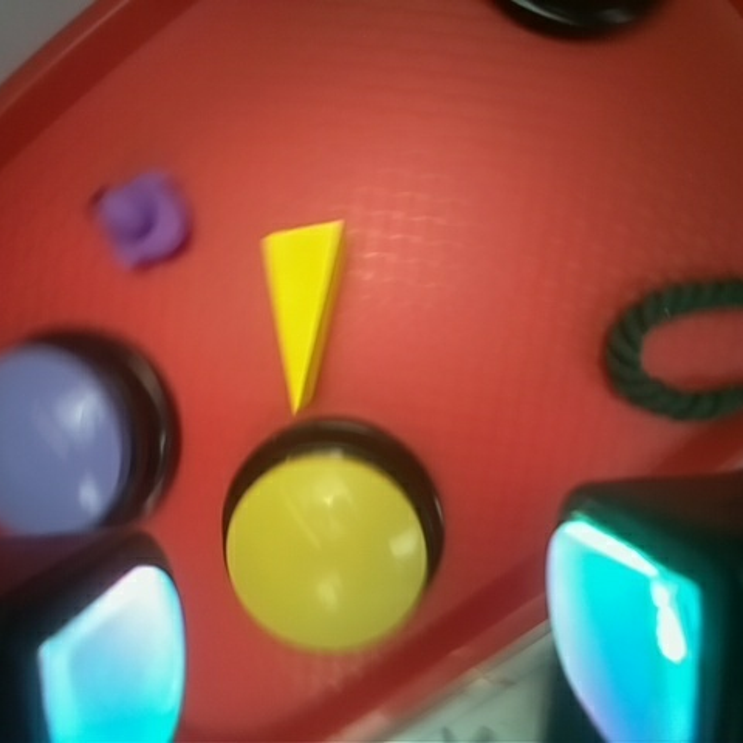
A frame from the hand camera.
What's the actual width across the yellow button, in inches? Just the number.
2.8
